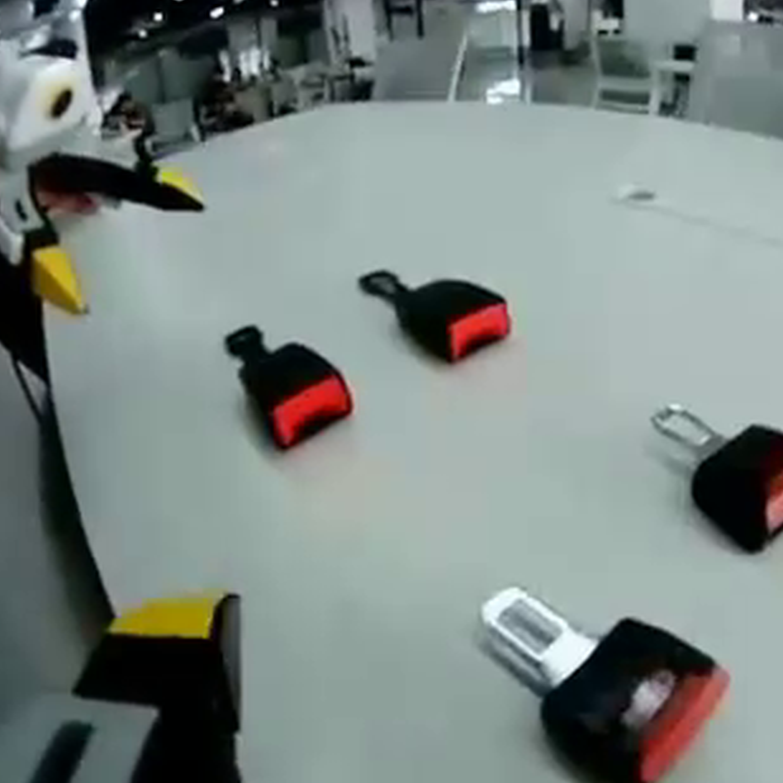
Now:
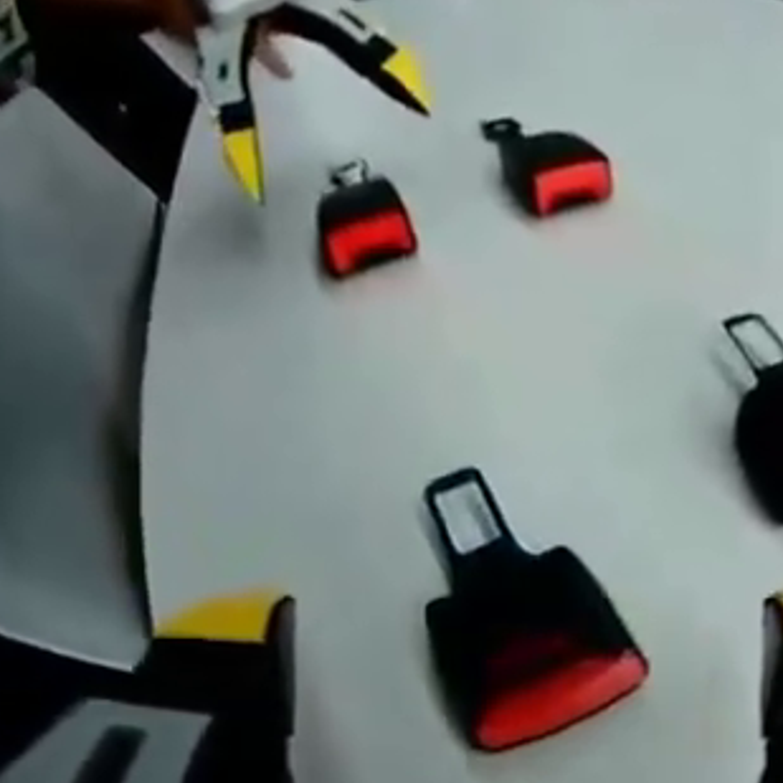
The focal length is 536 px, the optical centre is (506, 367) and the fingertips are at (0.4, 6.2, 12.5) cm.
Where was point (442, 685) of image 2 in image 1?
[569, 760]
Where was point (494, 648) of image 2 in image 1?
[623, 708]
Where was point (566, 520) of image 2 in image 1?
[597, 605]
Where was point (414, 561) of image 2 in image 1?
[490, 677]
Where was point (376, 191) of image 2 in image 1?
[295, 357]
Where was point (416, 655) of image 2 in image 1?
[532, 750]
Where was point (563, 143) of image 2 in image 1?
[458, 290]
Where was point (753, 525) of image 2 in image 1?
[733, 560]
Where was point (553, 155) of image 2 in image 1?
[457, 304]
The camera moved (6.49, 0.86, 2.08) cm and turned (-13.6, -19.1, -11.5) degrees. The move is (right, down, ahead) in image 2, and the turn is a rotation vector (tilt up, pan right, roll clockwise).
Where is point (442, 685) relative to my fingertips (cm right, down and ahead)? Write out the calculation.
Same point in image 1: (569, 760)
Lens distortion: large, but it has little effect on this depth
Corrected for the turn = (569, 760) rotated by (13.6, 19.1, 11.5) degrees = (676, 631)
Shift in x = 676 - 442 = 234 px
Pixels from centre = 676 - 506 = 170 px
Depth = (focal length * move right - pixels from centre * move ahead) / shift = (536 * 6.49 - 170 * 2.08) / 234 = (3478.64 - 353.6) / 234 = 3125.04 / 234 = 13.4 cm
Right of the camera ~ -1.9 cm
Down from the camera ~ 9.2 cm
Offset = (right, down, depth) - fingertips = (-1.9, 9.2, 13.4) - (0.4, 6.2, 12.5) = (-2.3, 3.0, 0.9) cm
Is that point where the fingertips would close? no
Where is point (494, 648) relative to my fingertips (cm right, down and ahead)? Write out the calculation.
Same point in image 1: (623, 708)
Lens distortion: large, but it has little effect on this depth
Corrected for the turn = (623, 708) rotated by (13.6, 19.1, 11.5) degrees = (742, 609)
Shift in x = 742 - 494 = 248 px
Pixels from centre = 742 - 506 = 236 px
Depth = (focal length * move right - pixels from centre * move ahead) / shift = (536 * 6.49 - 236 * 2.08) / 248 = (3478.64 - 490.88) / 248 = 2987.76 / 248 = 12.0 cm
Right of the camera ~ -0.3 cm
Down from the camera ~ 7.0 cm
Offset = (right, down, depth) - fingertips = (-0.3, 7.0, 12.0) - (0.4, 6.2, 12.5) = (-0.7, 0.8, -0.5) cm
Is that point where the fingertips would close? yes
